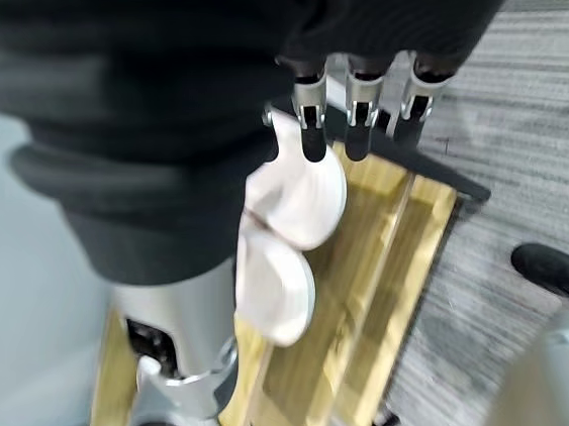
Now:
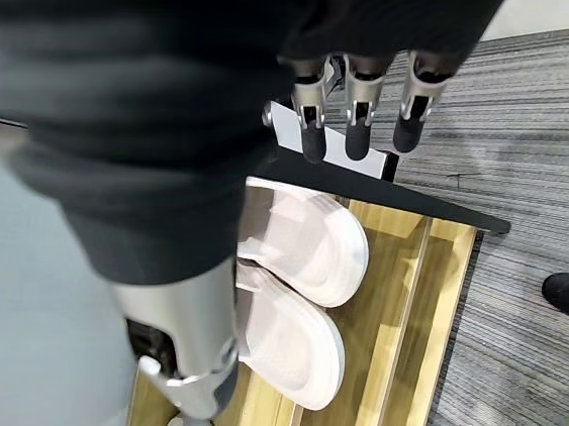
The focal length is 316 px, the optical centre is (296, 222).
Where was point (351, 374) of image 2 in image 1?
[322, 323]
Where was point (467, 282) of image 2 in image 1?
[442, 245]
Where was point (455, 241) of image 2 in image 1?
[435, 204]
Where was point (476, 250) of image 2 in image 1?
[454, 216]
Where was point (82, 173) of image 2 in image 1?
on the gripper
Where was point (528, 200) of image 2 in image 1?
[510, 169]
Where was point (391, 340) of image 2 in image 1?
[363, 292]
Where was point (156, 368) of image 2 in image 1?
on the gripper
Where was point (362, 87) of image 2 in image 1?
on the gripper
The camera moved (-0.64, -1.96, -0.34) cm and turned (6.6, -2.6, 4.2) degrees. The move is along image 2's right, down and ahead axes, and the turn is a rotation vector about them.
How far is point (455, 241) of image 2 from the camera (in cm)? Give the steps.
In image 1: (435, 204)
Lens distortion: small
Without the rotation = (435, 204) rotated by (-6.6, 2.6, -4.2) degrees = (452, 230)
Shift in y = 230 - 241 = -11 px
Pixels from centre = 230 - 222 = 8 px
Depth = (focal length * move down - pixels from centre * move ahead) / shift = (316 * (-1.96) - 8 * (-0.34)) / (-11) = (-619.36 - (-2.72)) / (-11) = -616.64 / (-11) = 56.1 cm
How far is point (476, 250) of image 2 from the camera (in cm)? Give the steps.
In image 1: (454, 216)
Lens distortion: small
Without the rotation = (454, 216) rotated by (-6.6, 2.6, -4.2) degrees = (473, 240)
Shift in y = 240 - 250 = -10 px
Pixels from centre = 240 - 222 = 18 px
Depth = (focal length * move down - pixels from centre * move ahead) / shift = (316 * (-1.96) - 18 * (-0.34)) / (-10) = (-619.36 - (-6.12)) / (-10) = -613.24 / (-10) = 61.3 cm
